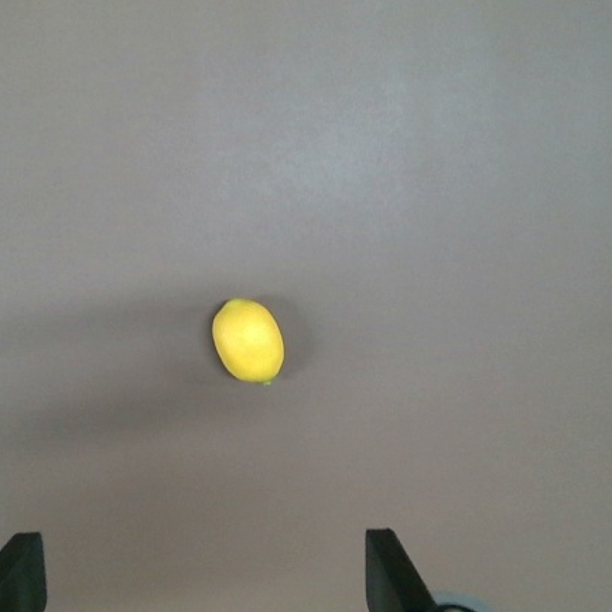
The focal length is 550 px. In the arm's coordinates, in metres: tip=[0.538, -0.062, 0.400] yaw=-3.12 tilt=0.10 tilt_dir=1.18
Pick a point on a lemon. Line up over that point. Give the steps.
Lemon: pixel (246, 330)
Going straight down, the gripper lands at: (241, 325)
Offset right in the picture ≈ 0.005 m
Offset up in the picture ≈ -0.005 m
Picture right, in the arm's axes = (cos(yaw), sin(yaw)) = (cos(-3.12), sin(-3.12)) = (-1.000, -0.022)
Picture up, in the arm's axes = (-sin(yaw), cos(yaw)) = (0.022, -1.000)
Move = offset right × picture right + offset up × picture up = 0.005 × (-1.000, -0.022) + (-0.005) × (0.022, -1.000) = (-0.005, 0.005) m
Target = tip + move = (0.538, -0.062) + (-0.005, 0.005) = (0.533, -0.057) m
Distance to move = √((-0.005)² + 0.005²) = 0.007 m
Lined up before moving (within 0.02 m)? 0.007 < 0.02, so yes
